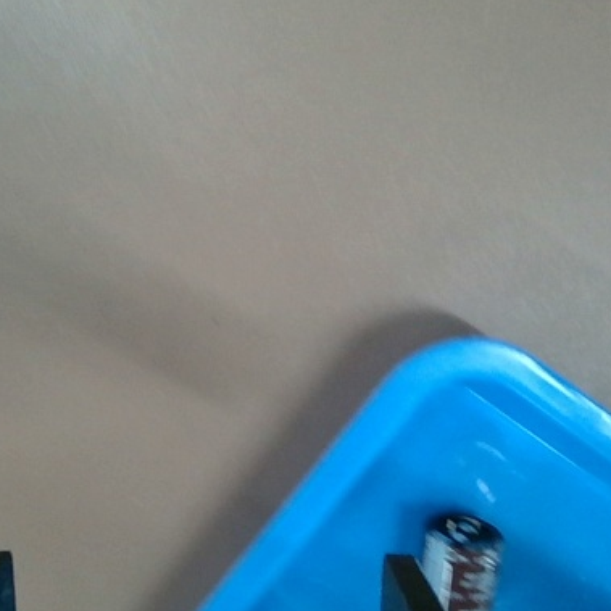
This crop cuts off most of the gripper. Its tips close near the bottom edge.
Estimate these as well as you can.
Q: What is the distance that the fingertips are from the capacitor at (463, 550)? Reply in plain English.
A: About 12.2 cm from the capacitor at (463, 550).
